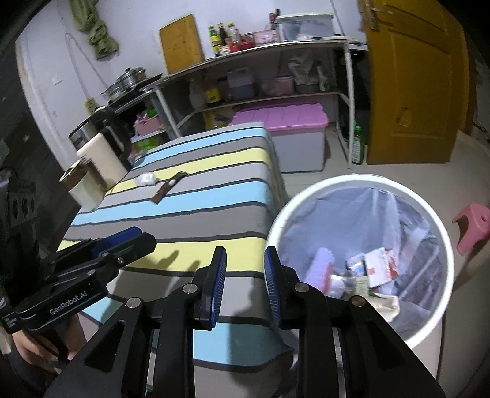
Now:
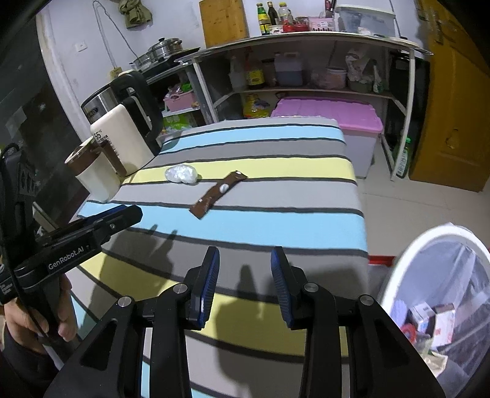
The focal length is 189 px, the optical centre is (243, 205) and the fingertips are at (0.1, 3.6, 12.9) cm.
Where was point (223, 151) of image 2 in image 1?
[175, 159]
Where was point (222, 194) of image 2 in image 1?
[171, 186]
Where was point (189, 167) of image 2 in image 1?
[150, 173]
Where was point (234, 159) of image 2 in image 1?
[181, 164]
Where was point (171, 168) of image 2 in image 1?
[138, 176]
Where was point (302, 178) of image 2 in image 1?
[224, 166]
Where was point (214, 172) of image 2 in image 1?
[168, 175]
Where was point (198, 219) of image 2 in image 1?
[156, 204]
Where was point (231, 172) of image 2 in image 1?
[178, 172]
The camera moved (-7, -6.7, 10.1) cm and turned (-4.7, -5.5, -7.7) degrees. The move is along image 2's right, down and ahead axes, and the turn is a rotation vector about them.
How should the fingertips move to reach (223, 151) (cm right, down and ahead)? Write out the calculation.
Match in image 1: (175, 159)
Lens distortion: too large to triangulate
Estimated depth ≈ 33.6 cm
Right of the camera ≈ -3.7 cm
Down from the camera ≈ -10.1 cm
From the fingertips = (right, down, depth) − fingertips = (-3.7, -10.1, 33.6) − (0.1, 3.6, 12.9) = (-3.8, -13.7, 20.7) cm
Between the fingers? no
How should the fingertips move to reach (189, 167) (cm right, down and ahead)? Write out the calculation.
Match in image 1: (150, 173)
Lens distortion: too large to triangulate
Estimated depth ≈ 28.1 cm
Right of the camera ≈ -8.4 cm
Down from the camera ≈ -6.0 cm
From the fingertips = (right, down, depth) − fingertips = (-8.4, -6.0, 28.1) − (0.1, 3.6, 12.9) = (-8.5, -9.6, 15.2) cm
Between the fingers? no
